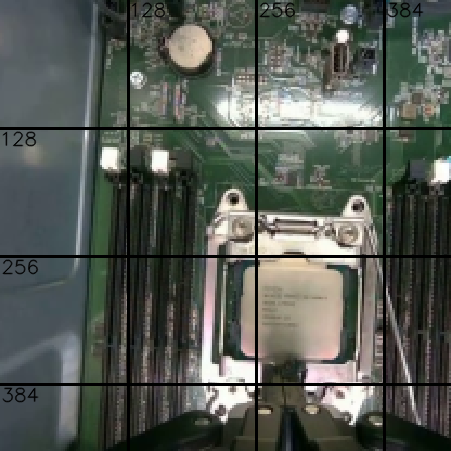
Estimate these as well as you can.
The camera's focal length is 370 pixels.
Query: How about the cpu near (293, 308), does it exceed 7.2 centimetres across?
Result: No
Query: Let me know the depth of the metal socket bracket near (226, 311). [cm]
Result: Around 16.5 centimetres
